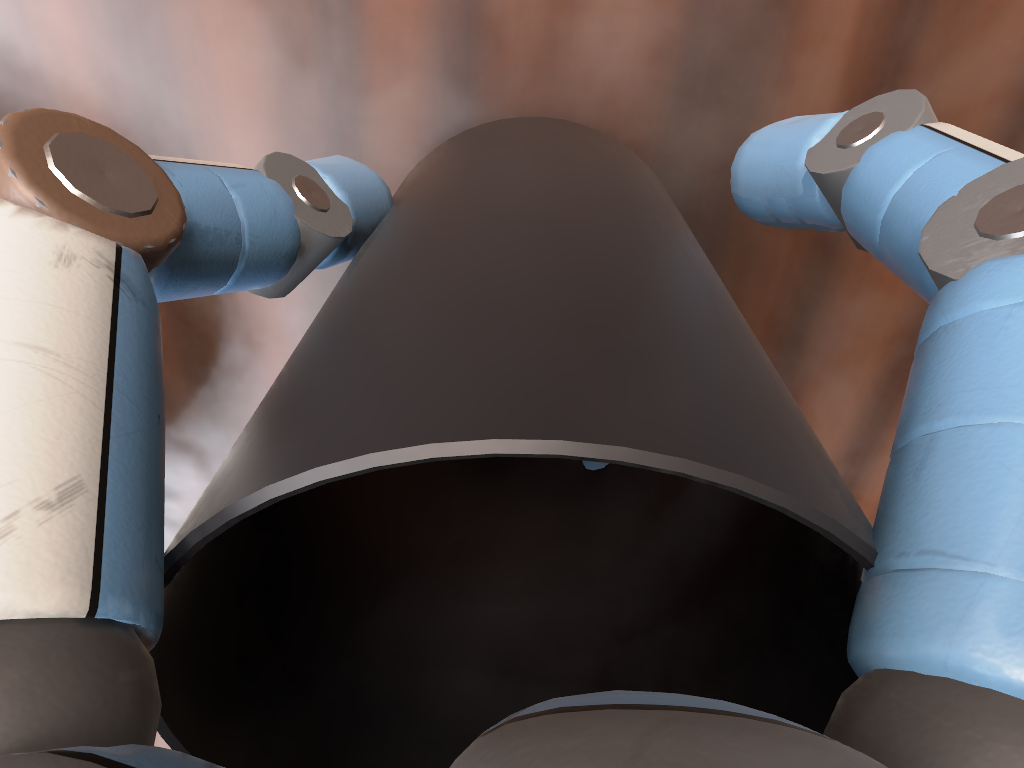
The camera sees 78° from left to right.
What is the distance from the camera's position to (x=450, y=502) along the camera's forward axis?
0.17 m

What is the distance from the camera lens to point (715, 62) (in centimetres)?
16.4

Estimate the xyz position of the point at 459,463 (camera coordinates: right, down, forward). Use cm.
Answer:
(-1.6, 2.3, 18.7)

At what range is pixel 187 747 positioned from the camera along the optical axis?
3.52 inches

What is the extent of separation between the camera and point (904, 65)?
164mm

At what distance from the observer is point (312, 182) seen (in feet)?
0.39

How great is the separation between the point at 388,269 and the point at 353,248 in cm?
4.0

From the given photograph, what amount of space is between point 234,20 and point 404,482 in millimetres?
126

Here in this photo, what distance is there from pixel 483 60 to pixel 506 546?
127 mm

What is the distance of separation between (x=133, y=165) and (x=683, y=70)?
0.14m

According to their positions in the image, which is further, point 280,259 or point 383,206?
point 383,206

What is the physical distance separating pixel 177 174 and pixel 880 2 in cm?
16.6

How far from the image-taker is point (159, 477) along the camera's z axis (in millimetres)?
66

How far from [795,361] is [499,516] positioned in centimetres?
11.6

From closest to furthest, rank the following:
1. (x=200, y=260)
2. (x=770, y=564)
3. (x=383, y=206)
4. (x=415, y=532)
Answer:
(x=200, y=260)
(x=770, y=564)
(x=383, y=206)
(x=415, y=532)

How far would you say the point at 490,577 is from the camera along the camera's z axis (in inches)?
6.27

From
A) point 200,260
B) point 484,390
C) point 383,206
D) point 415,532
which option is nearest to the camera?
point 484,390

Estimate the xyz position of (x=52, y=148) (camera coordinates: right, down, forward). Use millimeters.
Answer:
(-54, -28, 74)

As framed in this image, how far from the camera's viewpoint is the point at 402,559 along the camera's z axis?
152 millimetres

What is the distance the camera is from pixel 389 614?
140 millimetres

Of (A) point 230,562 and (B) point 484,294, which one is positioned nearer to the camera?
(B) point 484,294

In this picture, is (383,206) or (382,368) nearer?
(382,368)

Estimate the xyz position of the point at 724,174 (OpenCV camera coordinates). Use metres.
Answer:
(0.061, -0.060, 0.180)
